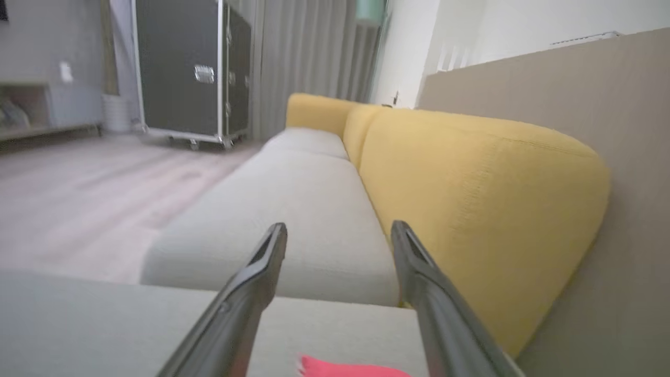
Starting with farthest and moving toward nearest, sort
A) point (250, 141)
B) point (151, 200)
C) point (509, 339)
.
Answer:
point (250, 141) > point (151, 200) > point (509, 339)

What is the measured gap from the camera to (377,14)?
2.586 metres

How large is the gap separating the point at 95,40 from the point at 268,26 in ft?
5.872

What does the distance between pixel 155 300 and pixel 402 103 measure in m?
1.945

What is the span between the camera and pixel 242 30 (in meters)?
2.496

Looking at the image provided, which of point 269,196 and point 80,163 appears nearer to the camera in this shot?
point 269,196

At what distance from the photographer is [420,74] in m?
1.602

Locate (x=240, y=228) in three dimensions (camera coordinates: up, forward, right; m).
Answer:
(-0.042, 0.584, -0.215)

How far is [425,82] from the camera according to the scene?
1.556 meters

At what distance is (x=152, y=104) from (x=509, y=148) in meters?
2.771

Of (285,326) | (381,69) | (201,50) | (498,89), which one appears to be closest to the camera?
(285,326)

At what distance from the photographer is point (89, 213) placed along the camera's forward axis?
1.175 m

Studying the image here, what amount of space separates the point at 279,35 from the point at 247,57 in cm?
56.5

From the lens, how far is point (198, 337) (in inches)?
2.41

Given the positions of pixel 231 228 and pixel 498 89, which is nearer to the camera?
pixel 231 228

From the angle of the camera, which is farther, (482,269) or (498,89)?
(498,89)

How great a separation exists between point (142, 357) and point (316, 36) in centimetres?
362.4

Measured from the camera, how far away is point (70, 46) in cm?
222.3

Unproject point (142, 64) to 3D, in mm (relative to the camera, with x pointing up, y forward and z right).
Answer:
(1229, 2114, -1633)

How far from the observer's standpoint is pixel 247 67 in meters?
2.875

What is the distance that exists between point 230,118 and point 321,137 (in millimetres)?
1043

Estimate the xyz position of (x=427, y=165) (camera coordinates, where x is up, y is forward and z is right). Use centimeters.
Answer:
(10.3, 60.3, 21.7)

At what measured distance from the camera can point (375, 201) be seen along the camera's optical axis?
1011mm
